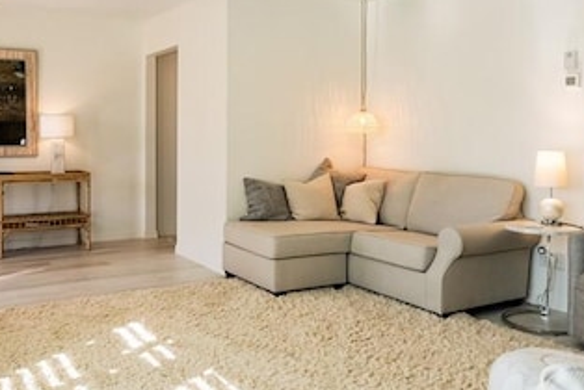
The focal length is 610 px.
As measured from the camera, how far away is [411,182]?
5193mm

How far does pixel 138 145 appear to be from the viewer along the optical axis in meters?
6.94

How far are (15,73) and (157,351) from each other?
4.10m

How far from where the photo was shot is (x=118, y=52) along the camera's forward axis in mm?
6682

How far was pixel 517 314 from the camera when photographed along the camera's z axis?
14.1 feet

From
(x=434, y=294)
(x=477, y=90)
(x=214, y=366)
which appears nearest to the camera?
(x=214, y=366)

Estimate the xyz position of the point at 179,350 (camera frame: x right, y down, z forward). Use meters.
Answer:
(-0.63, 0.85, 3.43)

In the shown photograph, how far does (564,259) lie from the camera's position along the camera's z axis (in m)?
4.39

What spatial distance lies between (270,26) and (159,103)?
7.73 ft

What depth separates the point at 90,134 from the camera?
6636 millimetres

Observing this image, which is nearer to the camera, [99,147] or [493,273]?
[493,273]

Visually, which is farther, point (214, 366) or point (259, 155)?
point (259, 155)

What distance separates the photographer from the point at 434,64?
5278mm

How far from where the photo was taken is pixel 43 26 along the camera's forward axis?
6246mm

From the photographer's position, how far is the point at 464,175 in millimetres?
4971

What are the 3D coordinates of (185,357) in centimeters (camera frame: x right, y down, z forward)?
(-58, 87, 333)

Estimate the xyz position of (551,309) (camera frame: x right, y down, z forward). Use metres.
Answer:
(1.81, 0.79, 4.48)

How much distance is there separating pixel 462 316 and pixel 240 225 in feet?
6.07

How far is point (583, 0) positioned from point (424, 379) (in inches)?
108

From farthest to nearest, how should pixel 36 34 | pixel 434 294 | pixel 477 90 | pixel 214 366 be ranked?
1. pixel 36 34
2. pixel 477 90
3. pixel 434 294
4. pixel 214 366

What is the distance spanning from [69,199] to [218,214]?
85.6 inches

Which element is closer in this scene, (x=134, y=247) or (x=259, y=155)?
(x=259, y=155)

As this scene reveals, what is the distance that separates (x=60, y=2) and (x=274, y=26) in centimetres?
225
